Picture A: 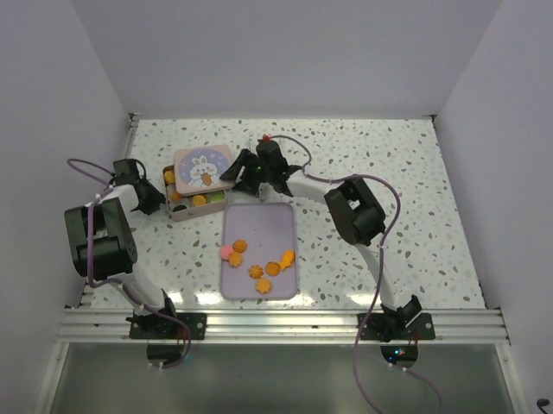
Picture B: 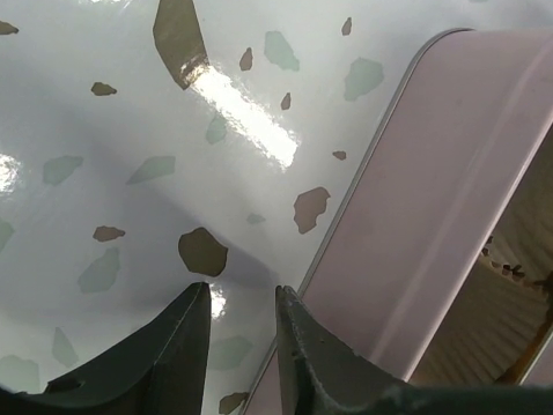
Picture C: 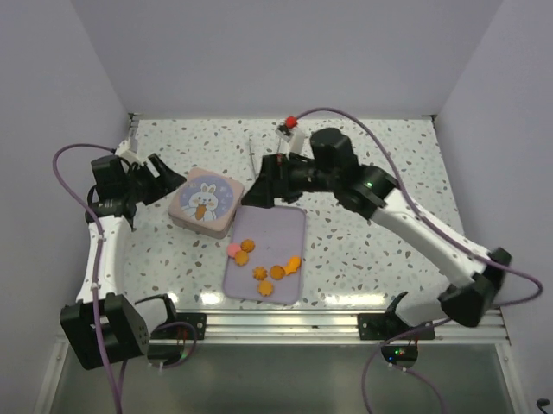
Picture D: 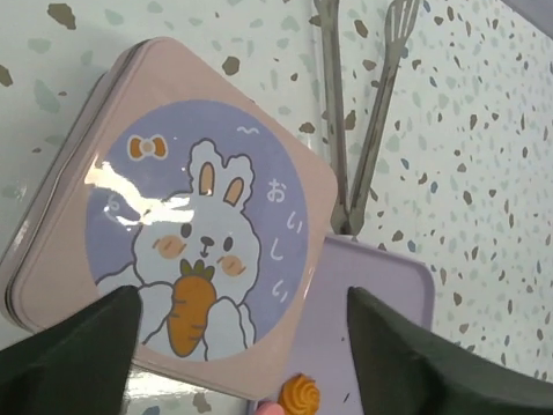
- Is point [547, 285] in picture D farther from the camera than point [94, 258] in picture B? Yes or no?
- yes
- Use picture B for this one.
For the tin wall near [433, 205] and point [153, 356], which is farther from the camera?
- the tin wall near [433, 205]
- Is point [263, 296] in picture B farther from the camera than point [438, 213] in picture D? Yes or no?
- no
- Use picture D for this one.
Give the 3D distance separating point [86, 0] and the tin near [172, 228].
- 6.9 inches
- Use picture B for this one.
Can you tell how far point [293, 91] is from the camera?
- 5.5 inches
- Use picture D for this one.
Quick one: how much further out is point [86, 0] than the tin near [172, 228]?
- 1.7 inches
